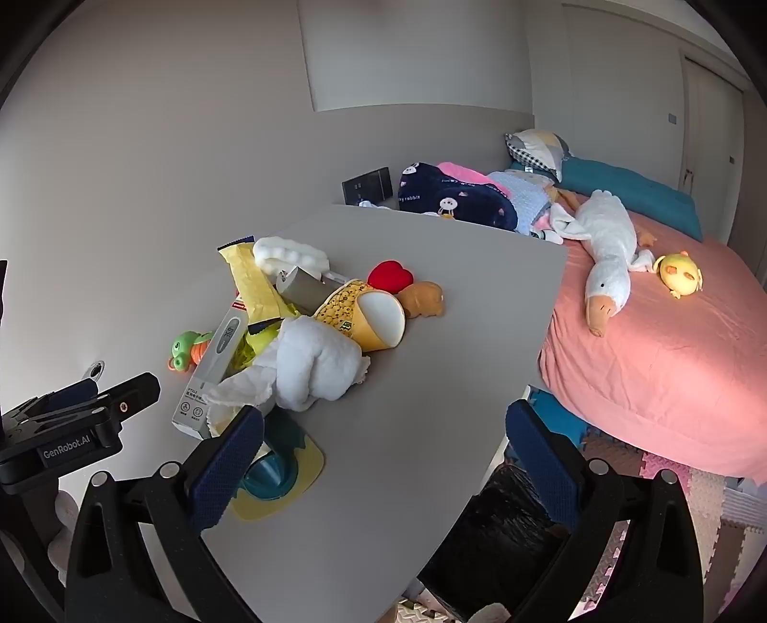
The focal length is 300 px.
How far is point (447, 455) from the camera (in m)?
0.18
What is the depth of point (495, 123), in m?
1.25
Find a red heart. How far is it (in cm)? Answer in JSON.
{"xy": [389, 278], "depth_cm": 31.4}
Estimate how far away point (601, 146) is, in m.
1.76
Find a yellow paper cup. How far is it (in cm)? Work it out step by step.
Position in the image: (379, 314)
Opposite edges: (375, 349), (382, 290)
Apparent span = sqrt((382 - 375)^2 + (349 - 290)^2) = 59 px
True span: about 5.1 cm
Distance from the camera = focal length * true span / apparent span = 300 * 5.1 / 59 = 25.9 cm
